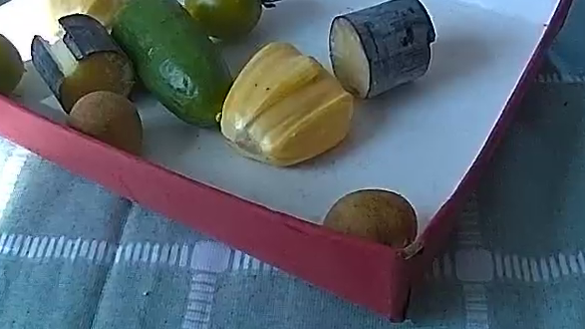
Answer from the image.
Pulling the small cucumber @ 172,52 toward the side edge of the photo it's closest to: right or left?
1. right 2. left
2. left
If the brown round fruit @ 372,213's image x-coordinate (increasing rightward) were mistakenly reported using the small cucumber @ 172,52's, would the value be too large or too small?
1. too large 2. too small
2. too small
